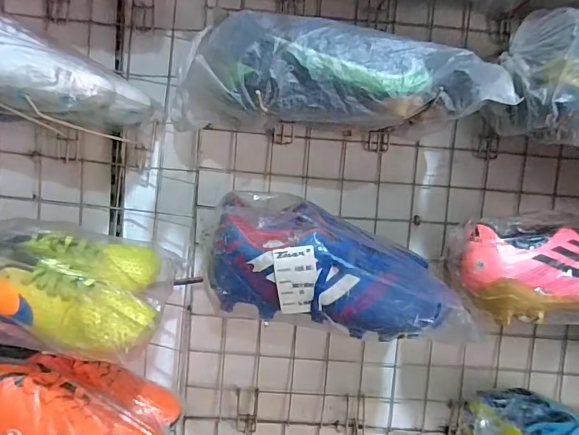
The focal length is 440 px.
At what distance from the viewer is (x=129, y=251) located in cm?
52.8

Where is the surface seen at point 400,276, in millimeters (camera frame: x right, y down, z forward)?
(114, 60, 452)

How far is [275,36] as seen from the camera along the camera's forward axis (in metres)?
0.428

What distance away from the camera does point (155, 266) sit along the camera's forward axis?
1.739 feet

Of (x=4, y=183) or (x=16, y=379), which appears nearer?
(x=16, y=379)

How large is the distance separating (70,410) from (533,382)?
62.2 centimetres

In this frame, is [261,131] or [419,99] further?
[261,131]

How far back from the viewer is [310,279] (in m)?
0.425

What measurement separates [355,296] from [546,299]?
0.675ft

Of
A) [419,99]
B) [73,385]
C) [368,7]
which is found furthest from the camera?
[368,7]

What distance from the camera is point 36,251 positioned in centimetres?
46.7

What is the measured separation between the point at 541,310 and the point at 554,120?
0.639ft

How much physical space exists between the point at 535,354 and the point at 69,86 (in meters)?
0.690

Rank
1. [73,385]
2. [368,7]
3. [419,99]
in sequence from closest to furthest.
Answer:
1. [419,99]
2. [73,385]
3. [368,7]

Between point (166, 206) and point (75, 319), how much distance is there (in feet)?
0.722

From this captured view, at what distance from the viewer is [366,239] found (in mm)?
516

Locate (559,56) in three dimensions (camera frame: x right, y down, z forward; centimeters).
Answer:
(25.7, -15.3, 42.6)

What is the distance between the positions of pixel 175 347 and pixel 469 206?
1.520 feet

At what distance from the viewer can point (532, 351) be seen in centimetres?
64.6

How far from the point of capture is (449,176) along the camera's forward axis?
615 mm

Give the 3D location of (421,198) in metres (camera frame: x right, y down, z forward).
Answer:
(0.184, -0.026, 0.615)

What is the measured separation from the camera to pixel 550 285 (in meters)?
0.461

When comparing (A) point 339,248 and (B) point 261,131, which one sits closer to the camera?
(A) point 339,248
